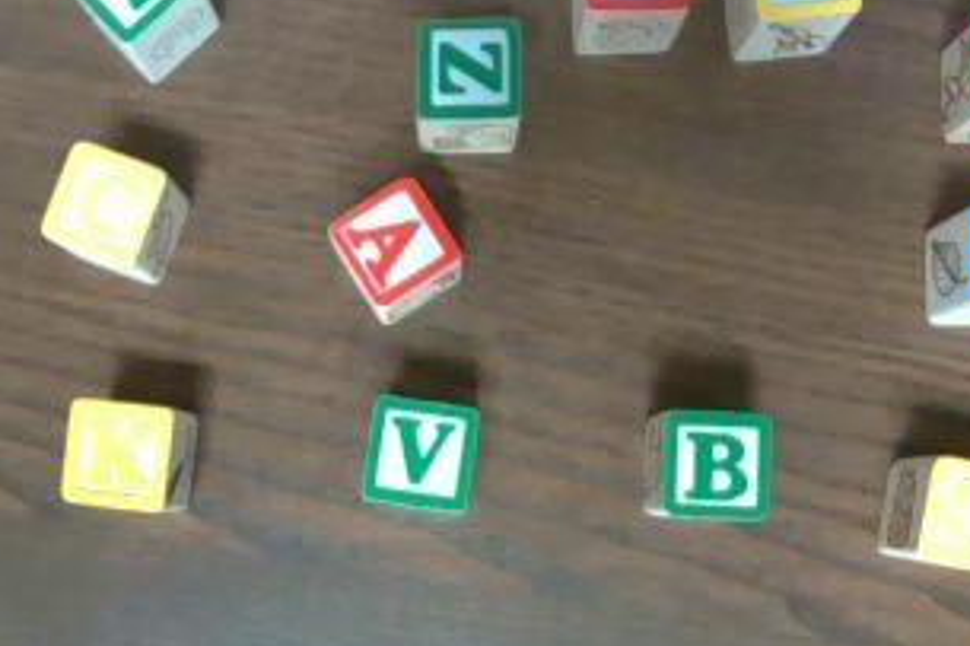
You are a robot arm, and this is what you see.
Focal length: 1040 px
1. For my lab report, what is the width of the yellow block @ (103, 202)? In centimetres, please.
3
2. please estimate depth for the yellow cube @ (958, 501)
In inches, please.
11
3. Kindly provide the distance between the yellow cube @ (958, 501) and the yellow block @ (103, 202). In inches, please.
10
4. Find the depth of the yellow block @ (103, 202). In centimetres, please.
30
